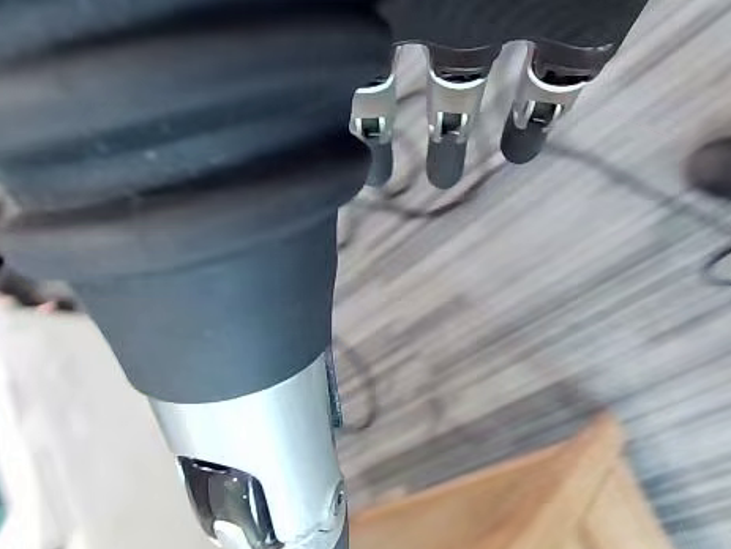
depth of the point at (638, 194)
Answer in a sentence.
The z-distance from the camera to the point at (638, 194) is 57.0 cm.
What's the range from the camera to the point at (455, 369)? Answer in a sentence.
Relative to the camera, the point at (455, 369) sits at a depth of 69.6 cm.
Which object lies further away from the lens, the point at (228, 297) or the point at (621, 166)? Answer in a sentence.
Of the point at (228, 297) and the point at (621, 166), the one with the larger depth is the point at (621, 166).
I'd like to know the distance between the point at (618, 145) and the point at (566, 278). Answer in a sentence.
The estimated distance from the point at (566, 278) to the point at (618, 145) is 17.0 cm.
How much distance separates the camera from the point at (668, 112)? Answer in a sentence.
From where the picture was taken, the point at (668, 112) is about 55.9 cm away.
Report the depth value at the point at (566, 278). Tell me briefly.
The depth of the point at (566, 278) is 61.1 cm.
Depth estimate for the point at (618, 145), please. Answer in a sentence.
The distance from the camera to the point at (618, 145) is 58.7 cm.
